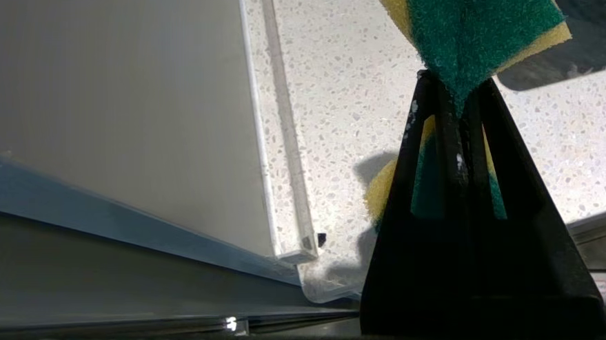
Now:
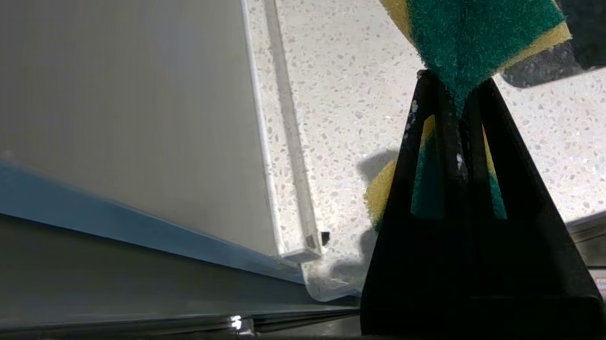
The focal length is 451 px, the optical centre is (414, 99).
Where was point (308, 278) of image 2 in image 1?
[304, 279]
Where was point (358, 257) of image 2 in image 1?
[354, 259]
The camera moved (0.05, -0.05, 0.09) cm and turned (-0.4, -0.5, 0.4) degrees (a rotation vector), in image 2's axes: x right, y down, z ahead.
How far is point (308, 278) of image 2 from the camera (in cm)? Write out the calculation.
Same point in image 1: (304, 279)
Lens distortion: small
Corrected for the turn = (304, 279) rotated by (0.4, 0.5, -0.4) degrees = (310, 276)
Disparity in x = 310 − 308 = 2 px, too small to triangulate
Estimated depth ≈ 27.7 cm
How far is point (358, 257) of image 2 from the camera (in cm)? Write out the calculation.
Same point in image 1: (354, 259)
Lens distortion: small
Corrected for the turn = (354, 259) rotated by (0.4, 0.5, -0.4) degrees = (359, 256)
Disparity in x = 359 − 358 = 1 px, too small to triangulate
Estimated depth ≈ 28.3 cm
